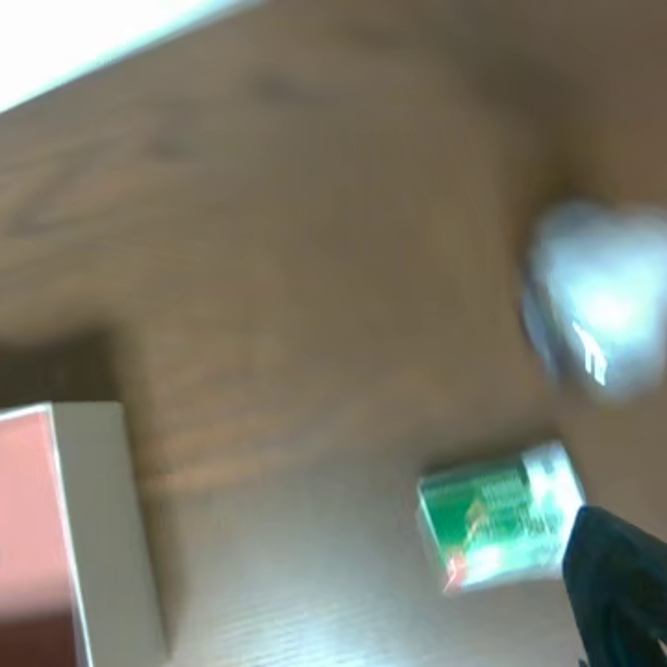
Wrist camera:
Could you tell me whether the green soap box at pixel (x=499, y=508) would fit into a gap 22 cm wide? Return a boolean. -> true
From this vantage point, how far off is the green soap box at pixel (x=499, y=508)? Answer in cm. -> 35.0
